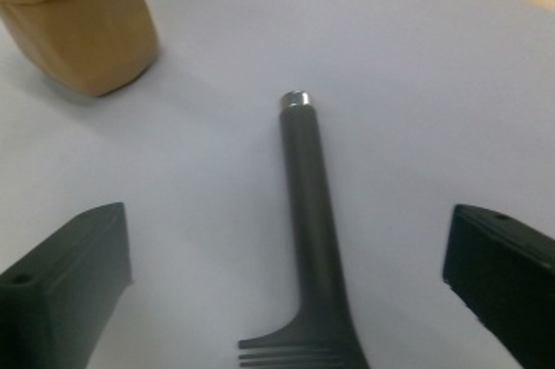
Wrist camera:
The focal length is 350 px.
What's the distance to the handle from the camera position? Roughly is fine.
15 cm.
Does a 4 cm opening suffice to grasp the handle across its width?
Yes.
